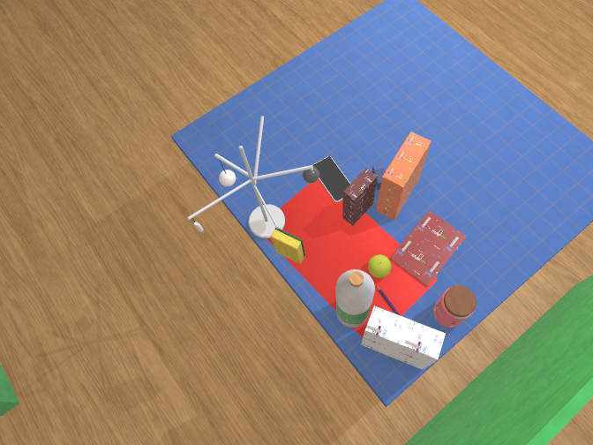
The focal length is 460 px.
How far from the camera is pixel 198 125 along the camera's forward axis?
5.048 ft

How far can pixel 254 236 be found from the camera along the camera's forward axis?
136.6cm

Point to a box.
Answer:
[359,196]

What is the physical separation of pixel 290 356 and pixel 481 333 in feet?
2.62

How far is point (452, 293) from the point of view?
1116 millimetres

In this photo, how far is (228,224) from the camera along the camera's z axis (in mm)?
2195

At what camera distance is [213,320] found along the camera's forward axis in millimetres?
2019

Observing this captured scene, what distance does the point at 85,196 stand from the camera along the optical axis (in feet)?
7.61

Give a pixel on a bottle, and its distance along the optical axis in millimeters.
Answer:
(354, 297), 1005 millimeters

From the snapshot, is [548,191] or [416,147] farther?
[548,191]

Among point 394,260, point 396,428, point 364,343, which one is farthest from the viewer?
point 396,428

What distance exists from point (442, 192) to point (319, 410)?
3.334 feet

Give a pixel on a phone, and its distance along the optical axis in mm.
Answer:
[332, 178], 1410 mm

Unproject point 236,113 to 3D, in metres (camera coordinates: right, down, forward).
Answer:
(-0.198, -0.359, 1.547)

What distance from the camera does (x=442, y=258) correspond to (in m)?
1.28

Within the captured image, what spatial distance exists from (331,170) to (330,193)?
0.08 metres

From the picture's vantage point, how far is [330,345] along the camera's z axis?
1934 mm

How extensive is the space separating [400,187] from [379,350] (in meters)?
0.42

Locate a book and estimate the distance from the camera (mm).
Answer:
[428, 248], 1295 mm

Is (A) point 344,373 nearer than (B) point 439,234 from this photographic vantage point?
No

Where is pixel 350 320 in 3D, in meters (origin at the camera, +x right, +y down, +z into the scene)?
(0.136, 0.243, 1.151)
